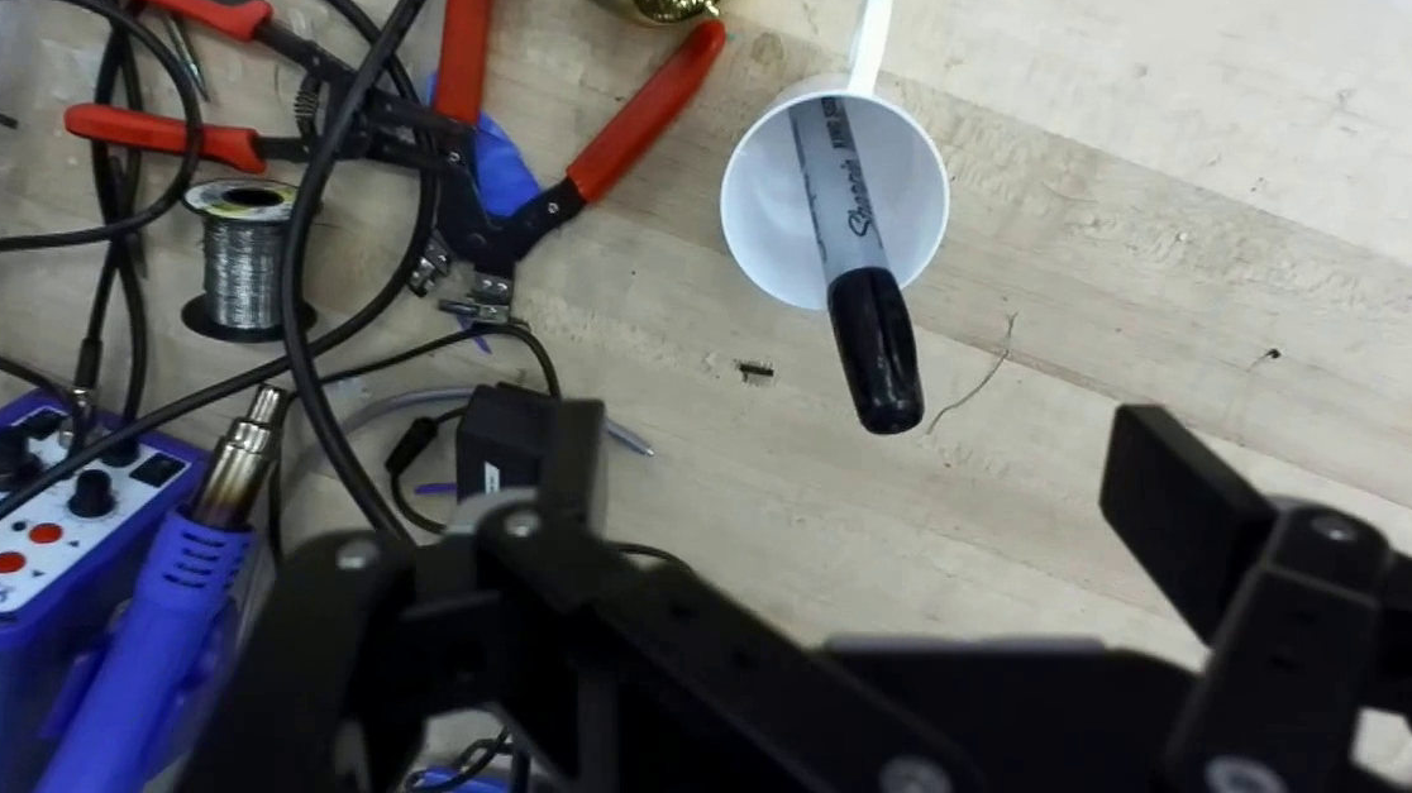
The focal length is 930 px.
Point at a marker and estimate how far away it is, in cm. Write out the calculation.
Position in the image: (867, 310)
Endpoints: (825, 273), (885, 258)
Size in the image = √((885 − 825)² + (273 − 258)²) = 62 px
Actual size ≈ 1.9 cm
Depth = focal length × actual size / size in the image = 930 × 1.9 / 62 = 28.5 cm
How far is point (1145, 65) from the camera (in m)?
0.344
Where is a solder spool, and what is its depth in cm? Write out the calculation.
Position in the image: (243, 206)
Endpoints: (235, 342), (241, 179)
Size in the image = √((241 − 235)² + (342 − 179)²) = 163 px
Actual size ≈ 6.8 cm
Depth = focal length × actual size / size in the image = 930 × 6.8 / 163 = 38.8 cm
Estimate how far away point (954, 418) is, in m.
0.408
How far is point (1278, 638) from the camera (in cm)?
8.9
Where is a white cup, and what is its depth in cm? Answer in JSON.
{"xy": [761, 196], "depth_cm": 36.7}
